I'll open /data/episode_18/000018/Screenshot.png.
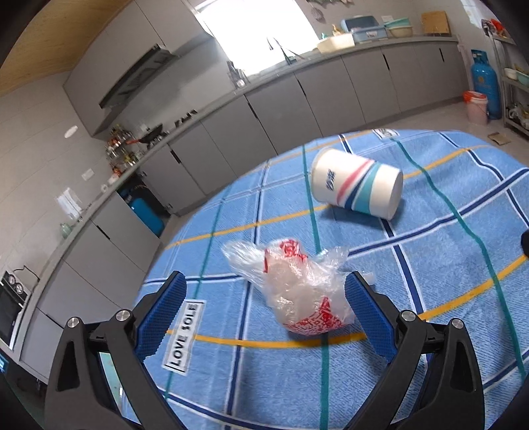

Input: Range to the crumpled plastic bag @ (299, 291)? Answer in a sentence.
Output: The distance from the camera to the crumpled plastic bag @ (299, 291) is 122 millimetres.
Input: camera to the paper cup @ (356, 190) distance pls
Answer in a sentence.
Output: The distance from the camera to the paper cup @ (356, 190) is 183 millimetres.
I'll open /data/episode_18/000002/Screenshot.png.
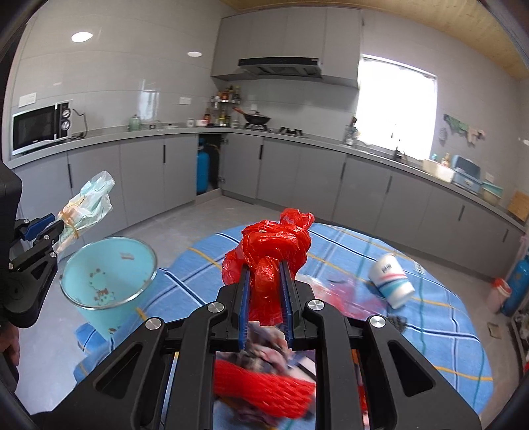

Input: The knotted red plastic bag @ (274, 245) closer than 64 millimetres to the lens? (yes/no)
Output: No.
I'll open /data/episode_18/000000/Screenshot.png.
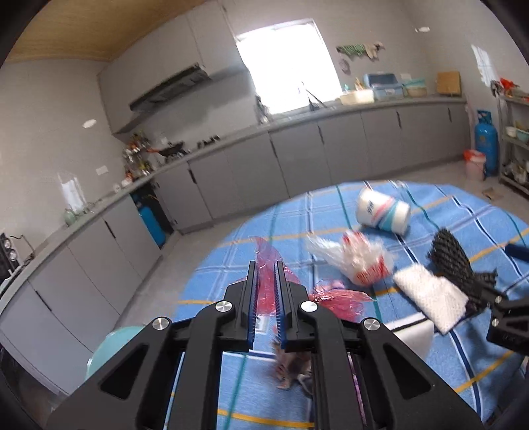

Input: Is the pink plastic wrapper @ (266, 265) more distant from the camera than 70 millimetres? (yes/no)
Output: Yes.
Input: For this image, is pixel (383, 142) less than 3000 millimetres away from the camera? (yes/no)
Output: Yes.
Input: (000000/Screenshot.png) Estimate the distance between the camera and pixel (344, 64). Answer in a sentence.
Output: In camera coordinates, pixel (344, 64) has a depth of 1772 millimetres.
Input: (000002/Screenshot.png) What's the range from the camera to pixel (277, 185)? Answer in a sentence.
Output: From the lens, pixel (277, 185) is about 2064 millimetres away.
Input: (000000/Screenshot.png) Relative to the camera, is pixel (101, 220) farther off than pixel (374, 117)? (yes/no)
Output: No.
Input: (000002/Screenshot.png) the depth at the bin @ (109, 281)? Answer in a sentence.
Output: The bin @ (109, 281) is at a depth of 401 millimetres.
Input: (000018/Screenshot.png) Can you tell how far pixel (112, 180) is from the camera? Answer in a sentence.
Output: Relative to the camera, pixel (112, 180) sits at a depth of 1671 millimetres.
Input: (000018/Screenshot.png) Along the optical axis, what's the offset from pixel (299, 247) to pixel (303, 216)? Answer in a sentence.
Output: Seen from the camera, pixel (303, 216) lies further off than pixel (299, 247) by about 113 millimetres.
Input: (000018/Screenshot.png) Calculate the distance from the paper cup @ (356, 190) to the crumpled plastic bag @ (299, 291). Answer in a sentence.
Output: The paper cup @ (356, 190) and the crumpled plastic bag @ (299, 291) sit about 117 millimetres from each other.
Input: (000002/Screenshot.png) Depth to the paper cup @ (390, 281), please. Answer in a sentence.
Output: The photo places the paper cup @ (390, 281) at a depth of 297 millimetres.
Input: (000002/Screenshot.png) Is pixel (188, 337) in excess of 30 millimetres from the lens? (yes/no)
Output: Yes.
